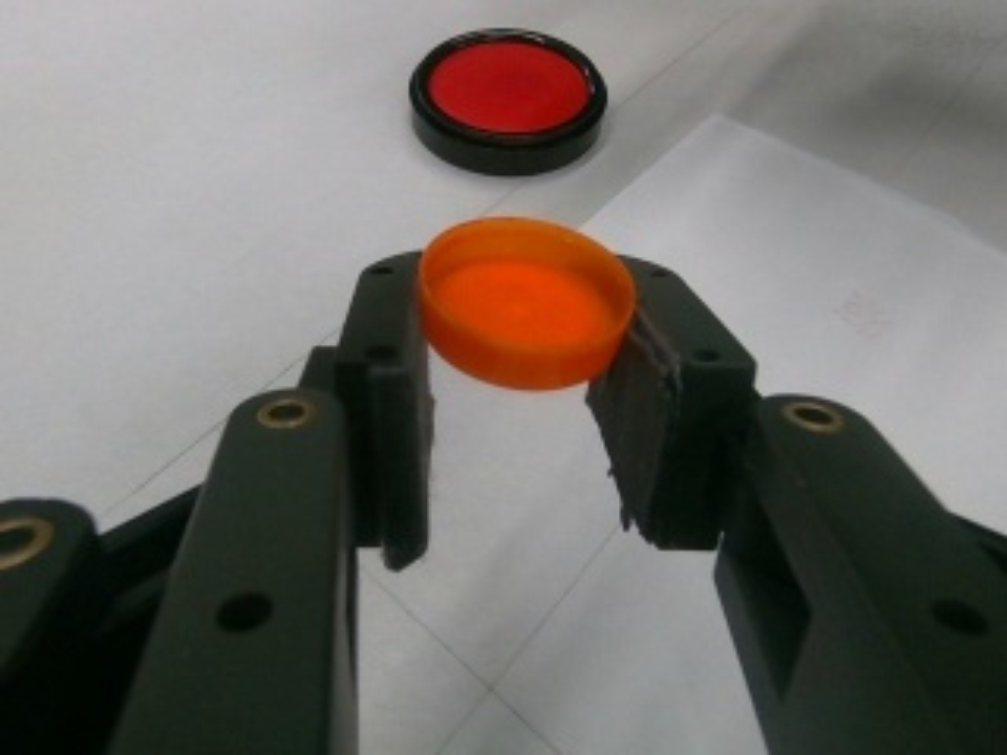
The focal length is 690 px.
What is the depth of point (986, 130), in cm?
25.0
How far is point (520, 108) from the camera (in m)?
0.23
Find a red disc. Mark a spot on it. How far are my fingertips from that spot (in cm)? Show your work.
Where the fingertips would meet: pixel (496, 348), depth ≈ 10.8 cm
Red disc: pixel (508, 86), depth ≈ 23.9 cm
Ahead = object depth - fingertip depth = 23.9 - 10.8 = 13.1 cm
Right of the fingertips ≈ 1.0 cm
Down from the fingertips ≈ -9.8 cm
Distance = sqrt(ahead^2 + right^2 + down^2) = sqrt(13.1^2 + 1.0^2 + (-9.8)^2) = 16.4 cm
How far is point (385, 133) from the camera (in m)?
0.24
